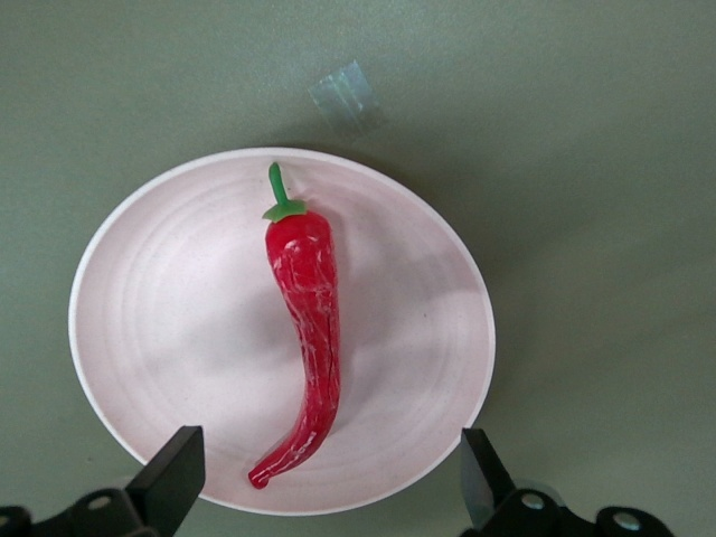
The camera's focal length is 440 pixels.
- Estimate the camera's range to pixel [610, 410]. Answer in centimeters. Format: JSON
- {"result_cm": 24.6}
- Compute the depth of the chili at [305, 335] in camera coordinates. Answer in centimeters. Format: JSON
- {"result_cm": 19.0}
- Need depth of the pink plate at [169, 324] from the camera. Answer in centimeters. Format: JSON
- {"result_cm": 21.4}
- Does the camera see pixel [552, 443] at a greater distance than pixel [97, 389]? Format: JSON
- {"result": true}
